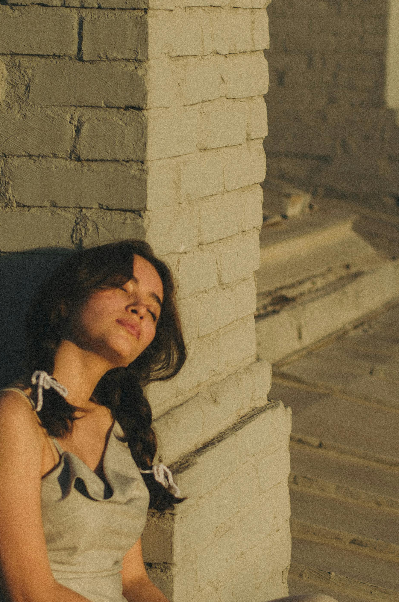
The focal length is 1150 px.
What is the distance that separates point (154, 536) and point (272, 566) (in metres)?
0.71

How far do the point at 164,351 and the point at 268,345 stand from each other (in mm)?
2628

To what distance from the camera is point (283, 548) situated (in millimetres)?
3857

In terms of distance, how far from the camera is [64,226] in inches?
128

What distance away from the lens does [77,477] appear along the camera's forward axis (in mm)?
2803

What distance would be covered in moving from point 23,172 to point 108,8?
0.51 meters

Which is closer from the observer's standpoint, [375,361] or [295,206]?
[375,361]

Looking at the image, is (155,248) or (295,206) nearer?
(155,248)

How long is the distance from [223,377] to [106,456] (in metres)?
0.78

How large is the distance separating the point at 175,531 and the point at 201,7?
4.86 ft

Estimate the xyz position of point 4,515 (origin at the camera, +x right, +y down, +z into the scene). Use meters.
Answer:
(-0.44, 0.48, 2.59)

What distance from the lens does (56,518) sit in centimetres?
277

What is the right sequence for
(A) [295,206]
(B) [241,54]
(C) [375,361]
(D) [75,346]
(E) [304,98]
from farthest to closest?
(E) [304,98]
(A) [295,206]
(C) [375,361]
(B) [241,54]
(D) [75,346]

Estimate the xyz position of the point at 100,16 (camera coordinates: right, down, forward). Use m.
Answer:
(-0.26, -0.75, 3.11)

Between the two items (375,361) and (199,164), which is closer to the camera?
(199,164)

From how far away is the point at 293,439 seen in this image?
4977 mm

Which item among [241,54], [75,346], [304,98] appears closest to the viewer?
[75,346]

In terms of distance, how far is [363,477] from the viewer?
15.6 feet

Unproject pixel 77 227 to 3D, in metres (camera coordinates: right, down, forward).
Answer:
(-0.34, -0.20, 3.22)

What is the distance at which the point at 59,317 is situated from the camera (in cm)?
296

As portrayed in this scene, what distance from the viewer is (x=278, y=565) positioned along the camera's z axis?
12.6 ft

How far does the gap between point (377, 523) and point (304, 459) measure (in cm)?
52

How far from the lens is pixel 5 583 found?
103 inches
